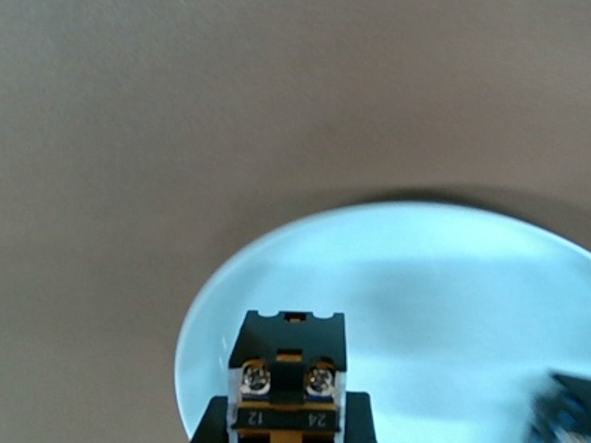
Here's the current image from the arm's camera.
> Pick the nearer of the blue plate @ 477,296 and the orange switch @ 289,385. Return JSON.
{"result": "orange switch"}
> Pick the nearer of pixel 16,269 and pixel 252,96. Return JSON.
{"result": "pixel 252,96"}
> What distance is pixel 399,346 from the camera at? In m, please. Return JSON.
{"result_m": 0.195}
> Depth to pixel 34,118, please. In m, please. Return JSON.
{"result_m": 0.198}
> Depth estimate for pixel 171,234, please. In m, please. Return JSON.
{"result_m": 0.204}
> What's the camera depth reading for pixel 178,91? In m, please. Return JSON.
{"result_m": 0.179}
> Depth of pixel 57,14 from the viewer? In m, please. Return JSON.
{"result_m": 0.178}
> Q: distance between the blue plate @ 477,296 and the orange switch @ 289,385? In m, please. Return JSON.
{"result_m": 0.080}
